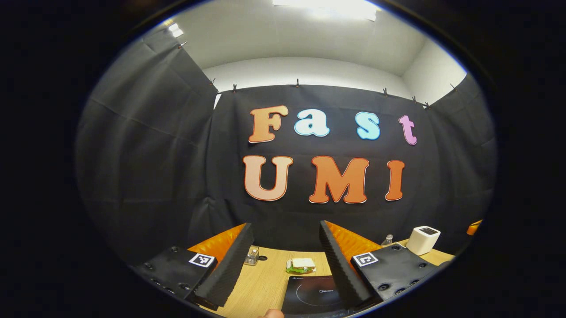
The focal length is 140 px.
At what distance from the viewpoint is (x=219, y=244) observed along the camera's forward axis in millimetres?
91

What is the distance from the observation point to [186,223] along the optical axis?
579mm

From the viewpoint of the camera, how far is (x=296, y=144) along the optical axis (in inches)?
32.91

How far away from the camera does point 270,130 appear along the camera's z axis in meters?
0.888

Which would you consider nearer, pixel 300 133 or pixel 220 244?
pixel 220 244

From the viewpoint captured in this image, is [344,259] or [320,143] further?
[320,143]

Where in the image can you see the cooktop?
[309, 296]

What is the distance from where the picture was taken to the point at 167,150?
548 millimetres

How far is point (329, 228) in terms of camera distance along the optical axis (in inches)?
4.71

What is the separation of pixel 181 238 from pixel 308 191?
31.44 inches

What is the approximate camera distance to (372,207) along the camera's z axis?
0.689m

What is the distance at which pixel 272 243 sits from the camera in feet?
2.521

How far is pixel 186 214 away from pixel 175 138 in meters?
0.482

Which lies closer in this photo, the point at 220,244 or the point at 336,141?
the point at 220,244

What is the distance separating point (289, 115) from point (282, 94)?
0.213 m

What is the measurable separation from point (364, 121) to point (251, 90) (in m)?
0.863

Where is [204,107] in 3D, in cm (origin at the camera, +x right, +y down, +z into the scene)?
(-59.0, -45.6, 89.9)

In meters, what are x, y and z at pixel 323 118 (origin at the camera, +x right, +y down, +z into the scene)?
(0.263, -0.295, 0.826)
